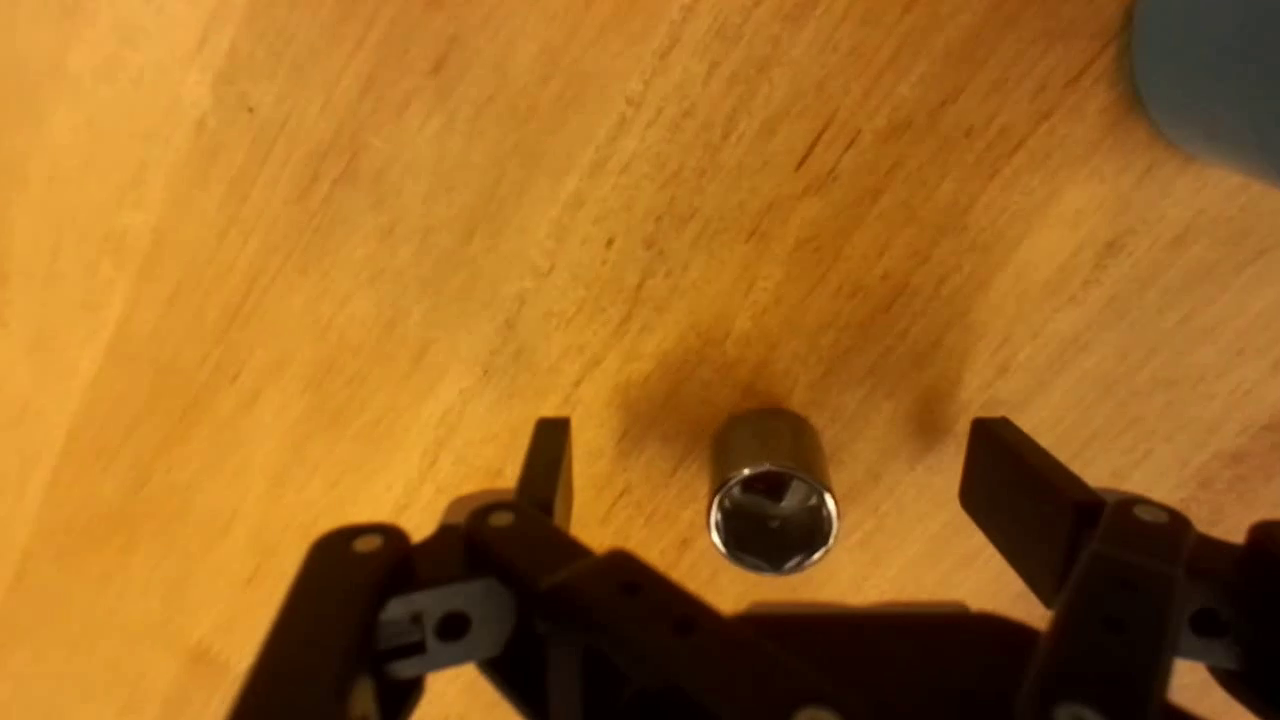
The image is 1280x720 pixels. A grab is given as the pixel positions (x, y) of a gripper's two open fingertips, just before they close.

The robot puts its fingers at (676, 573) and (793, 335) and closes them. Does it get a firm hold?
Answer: Yes

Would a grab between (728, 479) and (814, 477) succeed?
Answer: No

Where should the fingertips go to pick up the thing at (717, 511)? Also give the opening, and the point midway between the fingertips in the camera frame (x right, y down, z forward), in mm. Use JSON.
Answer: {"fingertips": [[667, 484], [881, 472]], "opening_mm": 50, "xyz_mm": [30, 27, 173]}

